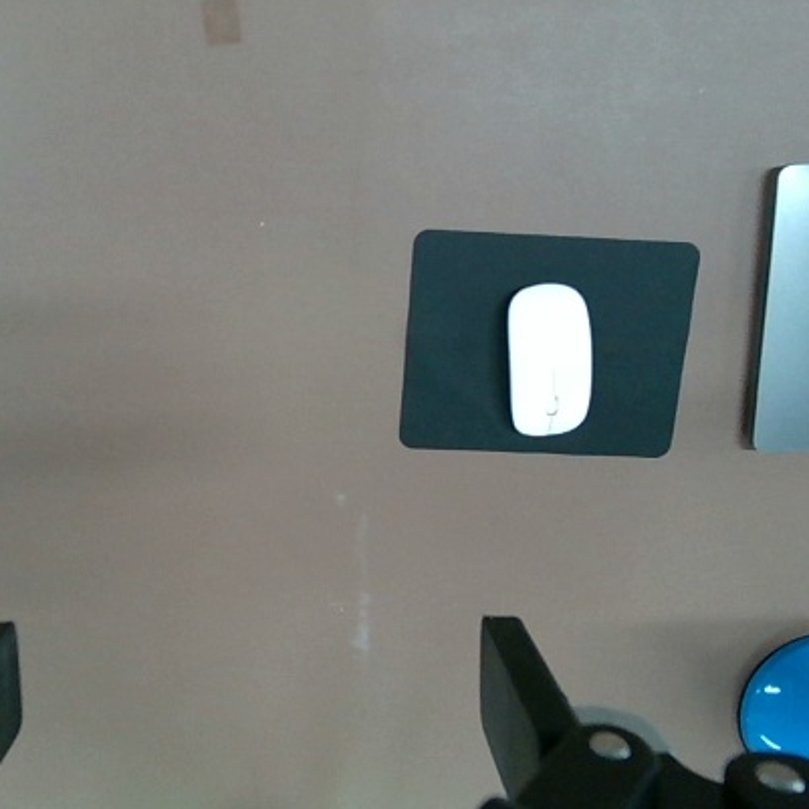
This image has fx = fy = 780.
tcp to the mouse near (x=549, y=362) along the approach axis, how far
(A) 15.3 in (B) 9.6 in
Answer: (A)
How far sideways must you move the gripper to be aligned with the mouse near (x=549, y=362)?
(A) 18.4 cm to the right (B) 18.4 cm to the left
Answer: (A)
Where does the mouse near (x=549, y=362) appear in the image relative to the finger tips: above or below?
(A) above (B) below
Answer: (A)
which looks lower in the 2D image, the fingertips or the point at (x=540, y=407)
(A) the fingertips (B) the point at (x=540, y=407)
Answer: (A)
